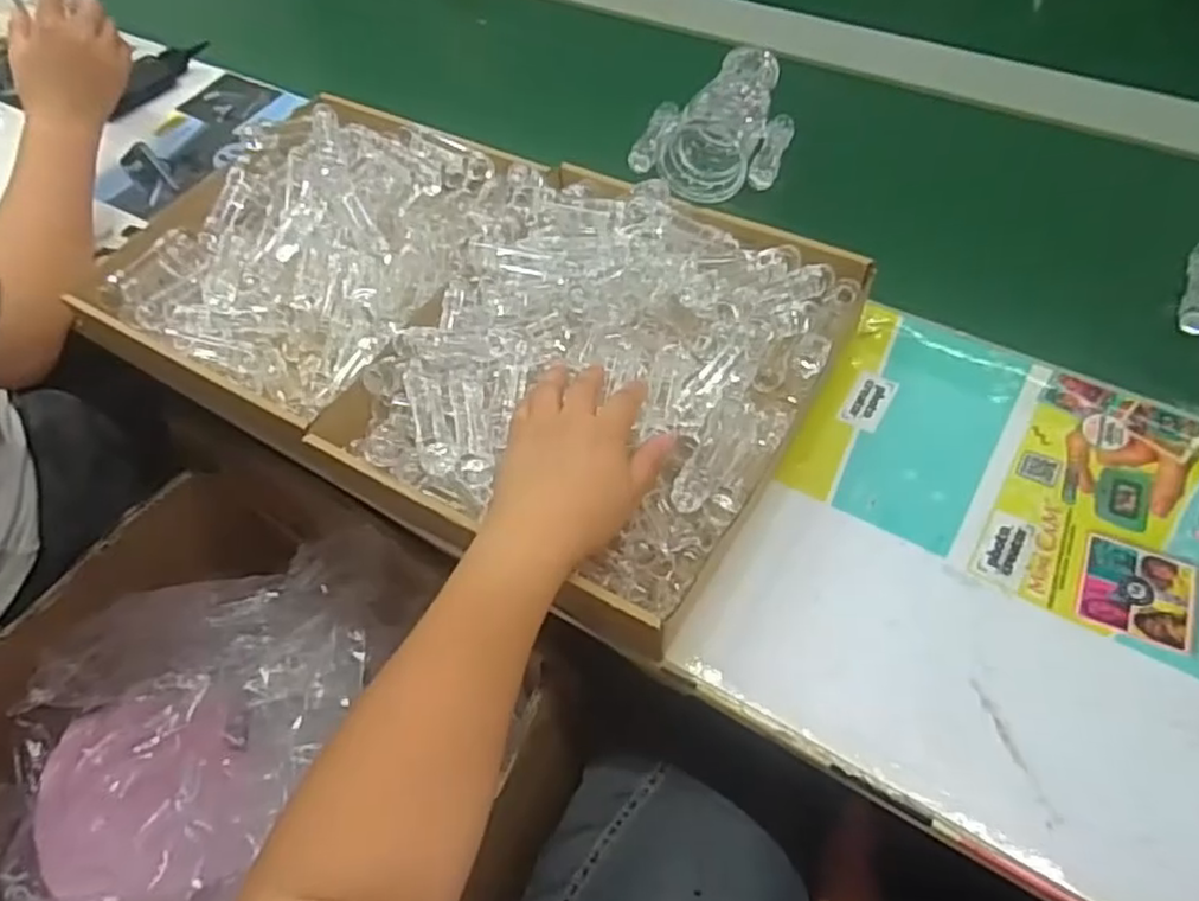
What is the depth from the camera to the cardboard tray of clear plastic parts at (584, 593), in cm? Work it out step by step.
Edge pixels: (791, 232), (566, 619)
True size across the line of sight ≈ 31.1 cm
Apparent size = √((791 − 566)² + (619 − 232)²) = 448 px
Focal length ≈ 790 px
Depth = focal length × true size ÷ apparent size = 790 × 31.1 ÷ 448 = 54.8 cm
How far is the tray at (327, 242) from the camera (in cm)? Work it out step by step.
Edge pixels: (76, 307), (522, 177)
True size across the line of sight ≈ 37.7 cm
Apparent size = √((522 − 76)² + (307 − 177)²) = 465 px
Depth = focal length × true size ÷ apparent size = 790 × 37.7 ÷ 465 = 64.0 cm
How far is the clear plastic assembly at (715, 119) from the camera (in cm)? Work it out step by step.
Edge pixels: (633, 145), (789, 145)
True size across the line of sight ≈ 14.4 cm
Apparent size = 789 − 633 = 156 px
Depth = focal length × true size ÷ apparent size = 790 × 14.4 ÷ 156 = 72.9 cm
